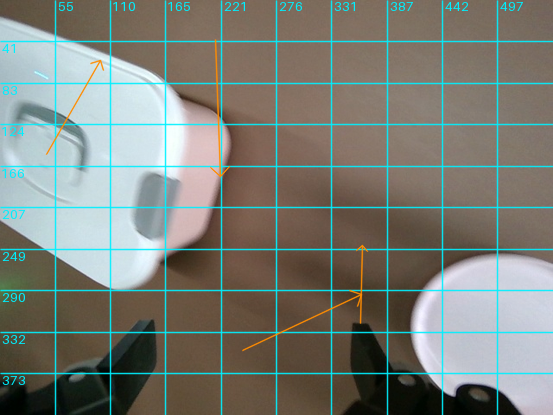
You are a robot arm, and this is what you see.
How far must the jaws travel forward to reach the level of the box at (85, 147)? ~7.9 inches
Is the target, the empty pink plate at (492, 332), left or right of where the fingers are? Right
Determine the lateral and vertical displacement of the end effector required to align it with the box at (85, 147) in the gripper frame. 7.5 inches to the left, then 4.0 inches up
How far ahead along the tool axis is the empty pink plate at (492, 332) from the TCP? ~7.5 inches
